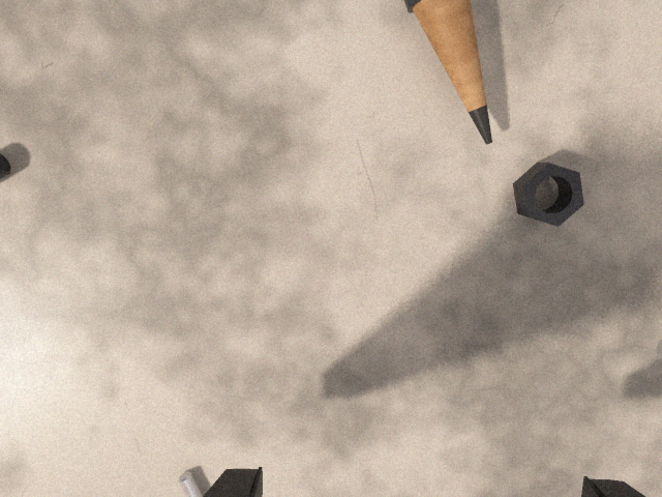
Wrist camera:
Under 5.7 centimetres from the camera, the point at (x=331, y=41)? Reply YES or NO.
NO
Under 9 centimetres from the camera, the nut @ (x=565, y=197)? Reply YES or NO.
NO
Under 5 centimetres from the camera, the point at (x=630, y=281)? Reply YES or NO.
NO
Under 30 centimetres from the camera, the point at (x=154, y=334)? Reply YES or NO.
YES
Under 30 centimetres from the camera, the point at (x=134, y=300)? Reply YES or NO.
YES
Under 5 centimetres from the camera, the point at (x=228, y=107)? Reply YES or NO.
NO
